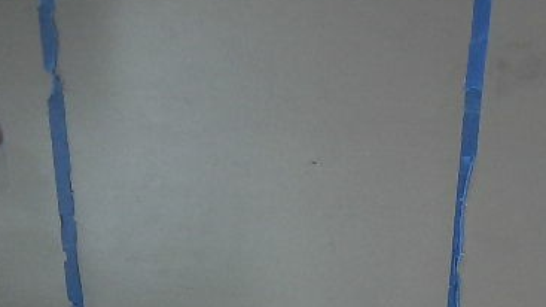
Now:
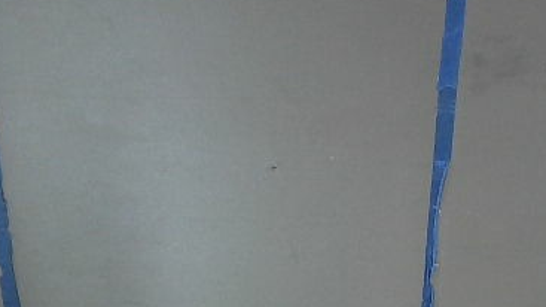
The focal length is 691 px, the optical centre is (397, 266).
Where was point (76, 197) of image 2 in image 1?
[136, 188]
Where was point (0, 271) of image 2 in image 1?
[65, 256]
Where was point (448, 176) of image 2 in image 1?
[474, 171]
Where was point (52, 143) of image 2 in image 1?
[116, 139]
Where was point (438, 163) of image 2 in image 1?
[464, 158]
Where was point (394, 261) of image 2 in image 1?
[424, 250]
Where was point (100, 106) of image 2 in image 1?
[160, 106]
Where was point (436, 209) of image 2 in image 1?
[463, 202]
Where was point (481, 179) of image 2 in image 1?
[504, 174]
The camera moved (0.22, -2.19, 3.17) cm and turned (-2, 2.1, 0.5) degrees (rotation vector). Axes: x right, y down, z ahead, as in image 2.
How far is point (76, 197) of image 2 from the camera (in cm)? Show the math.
Same point in image 1: (136, 188)
Lens distortion: small
Without the rotation = (136, 188) rotated by (2, -2.1, -0.5) degrees = (105, 165)
Shift in y = 165 − 197 = -32 px
Pixels from centre = 165 − 266 = -101 px
Depth = (focal length × move down − pixels from centre × move ahead) / shift = (691 × (-2.19) − (-101) × 3.17) / (-32) = (-1513.29 − (-320.17)) / (-32) = -1193.12 / (-32) = 37.3 cm
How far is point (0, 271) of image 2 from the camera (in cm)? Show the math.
Same point in image 1: (65, 256)
Lens distortion: small
Without the rotation = (65, 256) rotated by (2, -2.1, -0.5) degrees = (33, 235)
Shift in y = 235 − 271 = -36 px
Pixels from centre = 235 − 266 = -31 px
Depth = (focal length × move down − pixels from centre × move ahead) / shift = (691 × (-2.19) − (-31) × 3.17) / (-36) = (-1513.29 − (-98.27)) / (-36) = -1415.02 / (-36) = 39.3 cm
